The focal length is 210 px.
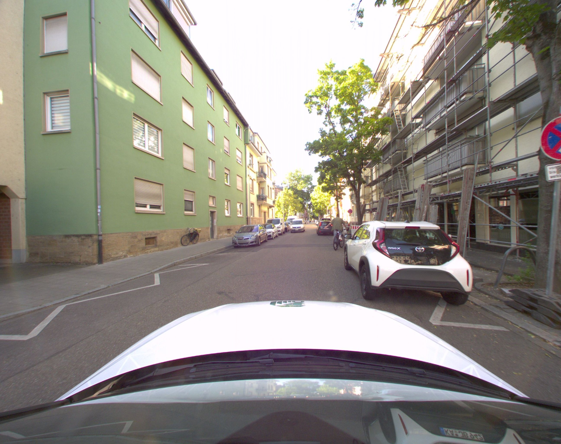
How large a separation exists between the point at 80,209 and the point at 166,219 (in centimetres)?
397

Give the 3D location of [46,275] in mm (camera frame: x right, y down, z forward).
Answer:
(-7263, 1633, 6408)

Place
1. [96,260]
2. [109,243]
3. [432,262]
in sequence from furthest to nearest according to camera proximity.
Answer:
1. [109,243]
2. [96,260]
3. [432,262]

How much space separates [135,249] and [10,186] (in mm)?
4608

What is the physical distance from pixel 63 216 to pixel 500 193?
15.5 m

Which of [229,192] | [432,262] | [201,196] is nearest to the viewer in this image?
[432,262]

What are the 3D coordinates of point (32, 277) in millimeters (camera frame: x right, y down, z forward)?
(-7367, 1637, 6139)

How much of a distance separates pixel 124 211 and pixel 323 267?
8.76 m

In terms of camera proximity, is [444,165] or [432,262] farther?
[444,165]

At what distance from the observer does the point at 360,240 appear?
15.8ft

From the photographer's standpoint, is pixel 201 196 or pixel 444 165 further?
pixel 201 196

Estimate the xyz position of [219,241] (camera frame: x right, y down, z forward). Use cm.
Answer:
(-497, 156, 1602)

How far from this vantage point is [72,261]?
7.96 m

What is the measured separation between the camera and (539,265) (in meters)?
3.71

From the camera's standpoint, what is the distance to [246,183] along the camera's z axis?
2577 centimetres

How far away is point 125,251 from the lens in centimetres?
911

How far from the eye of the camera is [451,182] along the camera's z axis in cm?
1020

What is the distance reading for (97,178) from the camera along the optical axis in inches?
313

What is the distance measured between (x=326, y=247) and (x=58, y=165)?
1205 cm

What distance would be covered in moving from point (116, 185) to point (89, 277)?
13.5 ft

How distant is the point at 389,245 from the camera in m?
3.77

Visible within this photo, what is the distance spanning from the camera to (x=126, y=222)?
9.25 meters
